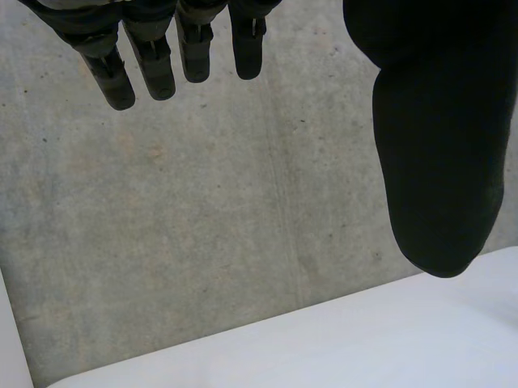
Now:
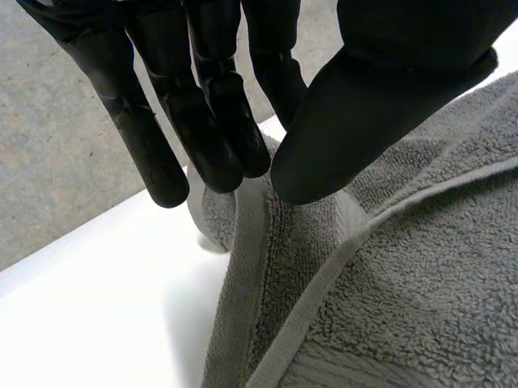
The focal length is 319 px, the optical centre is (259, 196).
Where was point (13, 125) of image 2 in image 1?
[162, 259]
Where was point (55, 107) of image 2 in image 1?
[194, 251]
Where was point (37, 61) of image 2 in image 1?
[195, 219]
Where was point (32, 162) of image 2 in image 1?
[163, 287]
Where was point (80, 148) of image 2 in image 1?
[199, 285]
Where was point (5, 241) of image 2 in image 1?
[121, 341]
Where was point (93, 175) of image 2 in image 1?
[200, 307]
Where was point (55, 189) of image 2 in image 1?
[170, 311]
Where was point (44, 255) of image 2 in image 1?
[145, 368]
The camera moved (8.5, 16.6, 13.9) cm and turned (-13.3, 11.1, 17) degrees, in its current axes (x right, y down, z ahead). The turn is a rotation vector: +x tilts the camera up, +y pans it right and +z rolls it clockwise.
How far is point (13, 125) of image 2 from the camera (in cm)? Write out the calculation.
Same point in image 1: (162, 259)
Lens distortion: small
Corrected for the turn = (162, 259) rotated by (13.3, -11.1, -17) degrees = (108, 223)
Disparity in y = 223 - 125 = 98 px
Pixels from centre = 223 - 196 = 27 px
Depth = (focal length · move down - pixels from centre · move ahead) / disparity = (319 · 16.6 - 27 · 13.9) / 98 = (5295.4 - 375.3) / 98 = 4920.1 / 98 = 50.2 cm
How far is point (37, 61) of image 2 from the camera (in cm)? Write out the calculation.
Same point in image 1: (195, 219)
Lens distortion: small
Corrected for the turn = (195, 219) rotated by (13.3, -11.1, -17) degrees = (127, 173)
Disparity in y = 173 - 61 = 112 px
Pixels from centre = 173 - 196 = -23 px
Depth = (focal length · move down - pixels from centre · move ahead) / disparity = (319 · 16.6 - (-23) · 13.9) / 112 = (5295.4 - (-319.7)) / 112 = 5615.1 / 112 = 50.1 cm
